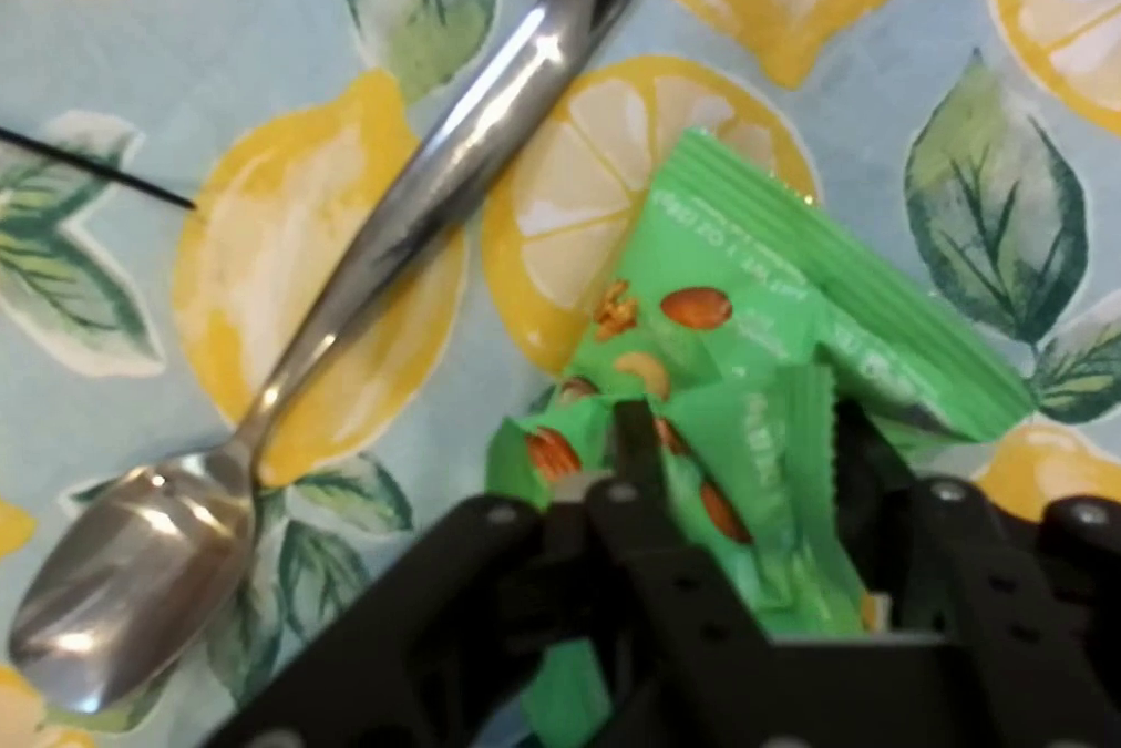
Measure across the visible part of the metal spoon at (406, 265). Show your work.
Real size ~ 18.2 cm
Opposite edges: (39, 690), (605, 37)
Apparent size = sqrt((605 - 39)**2 + (690 - 37)**2) = 864 px
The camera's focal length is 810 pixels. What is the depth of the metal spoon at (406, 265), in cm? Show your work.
Depth = focal length * real size / apparent size = 810 * 18.2 / 864 = 17.1 cm
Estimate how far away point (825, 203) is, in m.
0.179
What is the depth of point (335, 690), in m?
0.084
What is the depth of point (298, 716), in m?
0.081
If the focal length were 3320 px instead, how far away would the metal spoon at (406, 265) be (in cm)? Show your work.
Depth = focal length * real size / apparent size = 3320 * 18.2 / 864 = 69.9 cm
